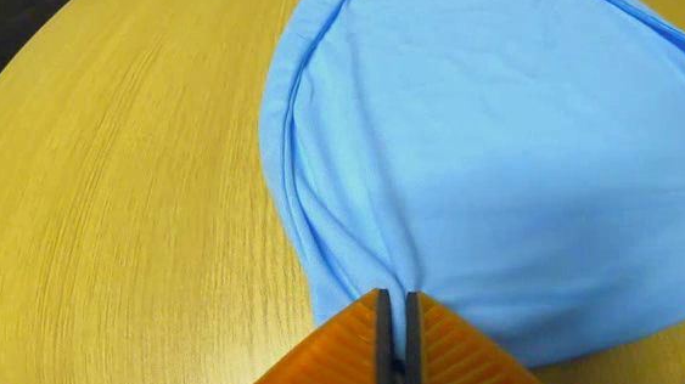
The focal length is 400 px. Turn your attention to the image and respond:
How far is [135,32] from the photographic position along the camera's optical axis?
335 mm

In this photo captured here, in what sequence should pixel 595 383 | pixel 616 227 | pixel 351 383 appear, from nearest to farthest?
pixel 351 383, pixel 595 383, pixel 616 227

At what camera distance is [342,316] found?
0.126m

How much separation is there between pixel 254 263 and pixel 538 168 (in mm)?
146

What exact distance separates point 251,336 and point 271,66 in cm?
18.8

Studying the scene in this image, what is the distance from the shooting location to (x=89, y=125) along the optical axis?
0.829ft

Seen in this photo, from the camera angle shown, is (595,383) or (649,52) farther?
(649,52)

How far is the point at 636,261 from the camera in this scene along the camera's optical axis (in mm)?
137

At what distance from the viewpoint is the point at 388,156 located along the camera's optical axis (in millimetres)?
192

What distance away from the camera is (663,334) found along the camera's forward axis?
0.118 m

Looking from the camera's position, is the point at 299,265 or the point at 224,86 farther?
the point at 224,86

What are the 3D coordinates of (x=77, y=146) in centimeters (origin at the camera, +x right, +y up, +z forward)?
(-20.1, 3.0, 24.1)

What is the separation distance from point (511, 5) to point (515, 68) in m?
0.099

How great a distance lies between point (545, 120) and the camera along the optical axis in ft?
0.627

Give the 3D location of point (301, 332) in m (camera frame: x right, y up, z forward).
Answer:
(-0.019, -0.067, 0.154)

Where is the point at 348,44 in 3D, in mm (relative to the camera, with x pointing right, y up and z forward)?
(2, 116, 253)

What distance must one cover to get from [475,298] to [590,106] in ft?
0.491

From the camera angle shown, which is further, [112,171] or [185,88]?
[185,88]

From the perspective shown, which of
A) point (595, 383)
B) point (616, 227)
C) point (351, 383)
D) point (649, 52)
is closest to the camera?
point (351, 383)

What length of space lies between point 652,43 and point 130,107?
0.413 metres

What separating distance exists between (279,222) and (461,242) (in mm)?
85

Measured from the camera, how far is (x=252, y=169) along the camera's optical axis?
207 mm

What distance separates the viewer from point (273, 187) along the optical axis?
0.630 feet
